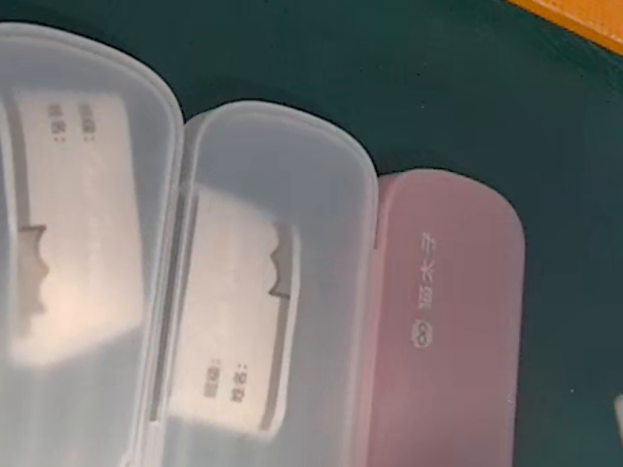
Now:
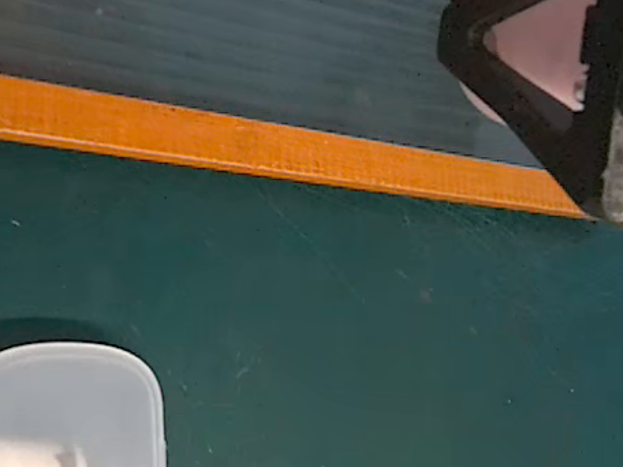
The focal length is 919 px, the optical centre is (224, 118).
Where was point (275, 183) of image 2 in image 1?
[501, 11]
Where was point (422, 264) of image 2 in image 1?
out of view
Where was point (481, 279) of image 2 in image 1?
out of view
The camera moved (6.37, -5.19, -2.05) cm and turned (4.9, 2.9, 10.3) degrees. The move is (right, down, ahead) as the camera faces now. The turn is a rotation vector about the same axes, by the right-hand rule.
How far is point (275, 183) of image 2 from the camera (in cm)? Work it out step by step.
In image 1: (501, 11)
Lens distortion: small, but non-square pixels can throw off triangulation
Depth by eye ~ 39.2 cm
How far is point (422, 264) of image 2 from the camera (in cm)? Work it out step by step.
In image 1: out of view, so can't triangulate
Depth by eye ~ 42.6 cm
